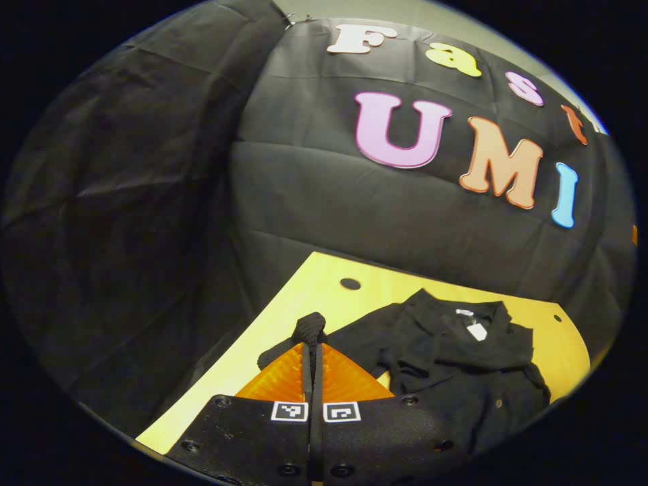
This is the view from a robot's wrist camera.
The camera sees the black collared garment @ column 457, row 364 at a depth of 23 centimeters.
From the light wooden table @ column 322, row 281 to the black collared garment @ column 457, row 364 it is 35 centimeters.
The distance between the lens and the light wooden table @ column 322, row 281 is 49 centimeters.
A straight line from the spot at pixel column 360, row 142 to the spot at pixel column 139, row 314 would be 83 centimeters long.
